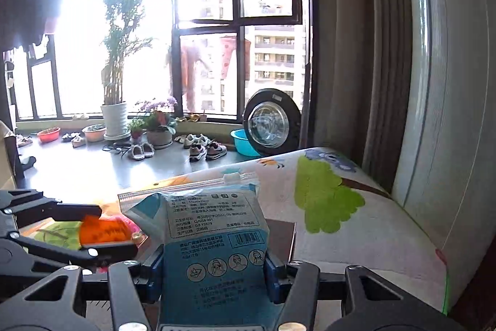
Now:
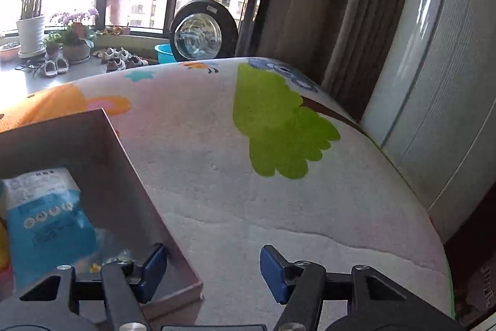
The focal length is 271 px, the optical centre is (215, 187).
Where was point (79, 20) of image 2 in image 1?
[160, 109]
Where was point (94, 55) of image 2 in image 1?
[176, 141]
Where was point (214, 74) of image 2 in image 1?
[282, 168]
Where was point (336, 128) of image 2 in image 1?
[364, 198]
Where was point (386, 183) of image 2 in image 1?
[396, 229]
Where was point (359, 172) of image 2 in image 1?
[376, 224]
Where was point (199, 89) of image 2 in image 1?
[272, 180]
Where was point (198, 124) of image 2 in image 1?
[272, 204]
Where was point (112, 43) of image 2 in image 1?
[191, 130]
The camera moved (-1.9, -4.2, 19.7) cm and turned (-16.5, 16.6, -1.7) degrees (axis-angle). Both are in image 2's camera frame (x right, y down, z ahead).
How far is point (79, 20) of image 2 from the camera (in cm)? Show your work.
Match in image 1: (160, 109)
Lens distortion: too large to triangulate
Estimated depth ~ 172.4 cm
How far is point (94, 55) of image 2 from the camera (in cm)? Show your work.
Match in image 1: (176, 141)
Lens distortion: too large to triangulate
Estimated depth ~ 197.2 cm
